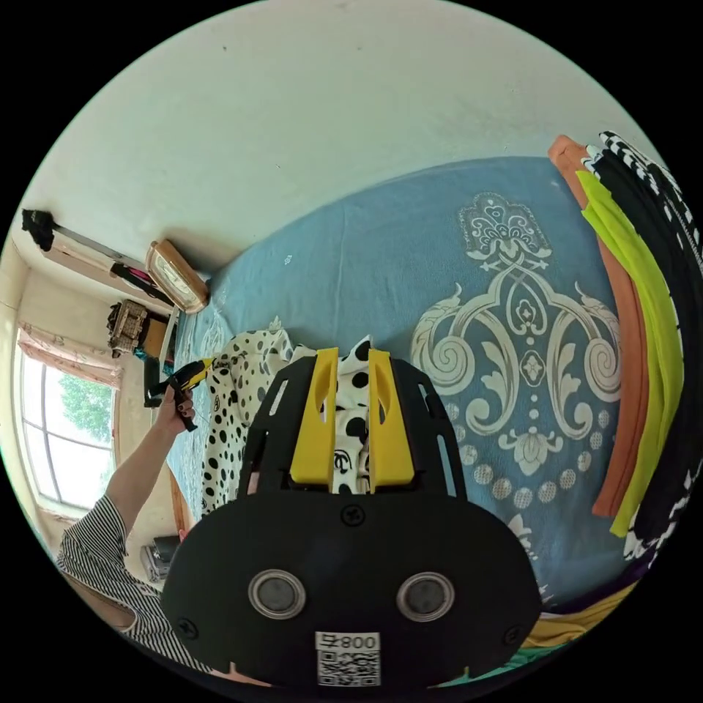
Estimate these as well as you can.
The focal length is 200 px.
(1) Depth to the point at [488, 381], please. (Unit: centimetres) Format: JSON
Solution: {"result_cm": 18.8}
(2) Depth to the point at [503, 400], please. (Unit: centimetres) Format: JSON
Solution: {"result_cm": 17.6}
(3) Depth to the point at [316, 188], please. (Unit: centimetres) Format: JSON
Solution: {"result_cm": 39.9}
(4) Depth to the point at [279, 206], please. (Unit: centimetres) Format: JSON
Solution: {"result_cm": 46.3}
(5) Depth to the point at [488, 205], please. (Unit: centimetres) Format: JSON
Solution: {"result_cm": 21.7}
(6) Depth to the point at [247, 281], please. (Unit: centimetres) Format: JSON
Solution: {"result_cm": 56.0}
